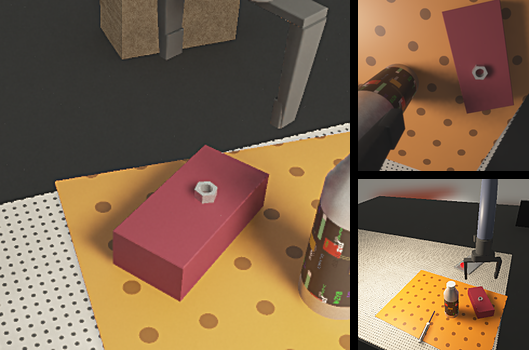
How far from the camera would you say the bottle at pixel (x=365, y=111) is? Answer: Roughly 17.1 cm from the viewpoint.
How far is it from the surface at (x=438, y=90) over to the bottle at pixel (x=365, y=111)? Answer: ~12.8 cm
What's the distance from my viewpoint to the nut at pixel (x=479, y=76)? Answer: It's 22.2 cm away.
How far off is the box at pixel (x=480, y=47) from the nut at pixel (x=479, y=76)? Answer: My estimate is 3.4 cm.
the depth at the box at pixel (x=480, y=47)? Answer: 21.3 cm from the camera.
